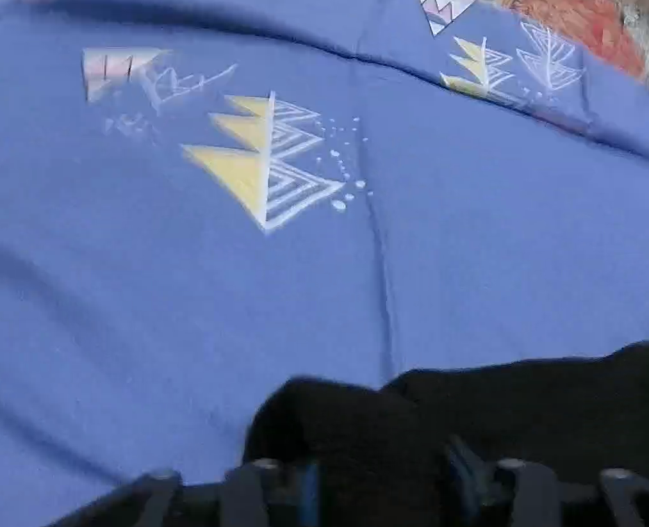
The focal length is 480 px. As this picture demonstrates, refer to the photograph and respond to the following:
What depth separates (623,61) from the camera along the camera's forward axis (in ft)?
1.658

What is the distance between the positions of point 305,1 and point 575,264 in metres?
0.354

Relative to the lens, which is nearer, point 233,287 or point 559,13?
point 233,287

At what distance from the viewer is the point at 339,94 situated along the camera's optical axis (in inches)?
13.34

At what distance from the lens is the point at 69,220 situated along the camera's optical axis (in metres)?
0.189

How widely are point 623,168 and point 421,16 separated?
0.261 metres

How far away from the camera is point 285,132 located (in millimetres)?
274

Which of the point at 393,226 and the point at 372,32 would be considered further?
the point at 372,32

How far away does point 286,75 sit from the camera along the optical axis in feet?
1.129

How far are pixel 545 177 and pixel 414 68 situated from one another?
0.546 feet

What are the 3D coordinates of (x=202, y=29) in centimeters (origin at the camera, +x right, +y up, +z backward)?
(-11.9, 22.0, -40.0)

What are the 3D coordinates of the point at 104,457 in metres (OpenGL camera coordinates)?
(-0.068, -0.054, -0.124)

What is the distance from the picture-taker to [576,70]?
0.460 meters

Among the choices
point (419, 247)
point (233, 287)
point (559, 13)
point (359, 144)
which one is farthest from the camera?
point (559, 13)

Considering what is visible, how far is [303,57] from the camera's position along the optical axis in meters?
0.385

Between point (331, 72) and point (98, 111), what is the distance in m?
0.189

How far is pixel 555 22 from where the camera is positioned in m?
0.494

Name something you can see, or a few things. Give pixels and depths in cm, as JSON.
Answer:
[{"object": "blue patterned sheet", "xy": [121, 275], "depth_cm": 17.5}]
